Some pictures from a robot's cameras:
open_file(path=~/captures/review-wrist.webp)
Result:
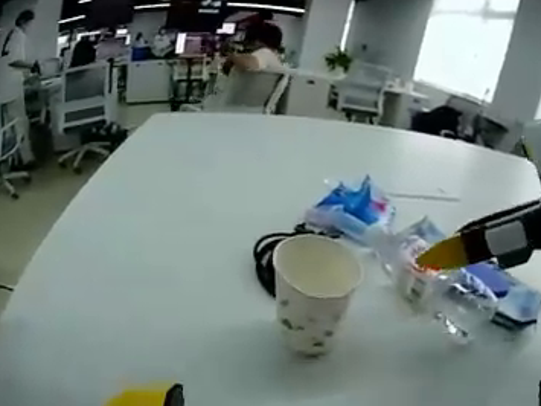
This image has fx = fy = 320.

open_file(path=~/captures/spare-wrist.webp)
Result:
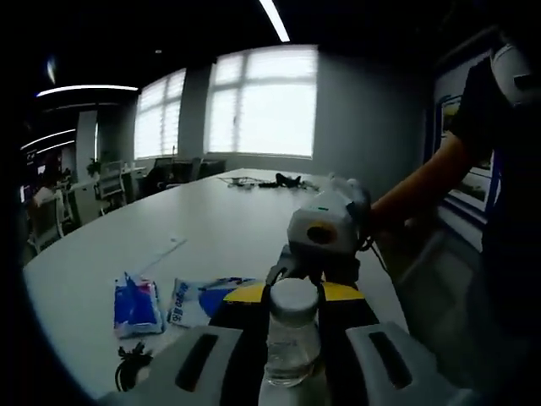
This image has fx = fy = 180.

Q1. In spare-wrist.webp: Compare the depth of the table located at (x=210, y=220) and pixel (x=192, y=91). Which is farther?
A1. pixel (x=192, y=91)

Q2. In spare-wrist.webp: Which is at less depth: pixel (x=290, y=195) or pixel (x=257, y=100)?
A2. pixel (x=290, y=195)

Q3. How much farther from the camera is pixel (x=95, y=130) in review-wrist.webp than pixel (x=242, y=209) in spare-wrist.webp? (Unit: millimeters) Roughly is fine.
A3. 2019mm

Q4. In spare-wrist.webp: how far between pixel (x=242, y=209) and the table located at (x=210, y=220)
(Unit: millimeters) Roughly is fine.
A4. 158mm

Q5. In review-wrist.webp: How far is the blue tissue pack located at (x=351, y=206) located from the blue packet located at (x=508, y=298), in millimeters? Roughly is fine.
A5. 244mm

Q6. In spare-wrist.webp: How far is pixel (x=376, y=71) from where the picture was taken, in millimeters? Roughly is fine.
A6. 1716mm

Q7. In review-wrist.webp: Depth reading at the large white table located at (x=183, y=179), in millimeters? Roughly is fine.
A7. 548mm

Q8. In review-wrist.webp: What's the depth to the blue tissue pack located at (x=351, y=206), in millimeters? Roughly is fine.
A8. 432mm

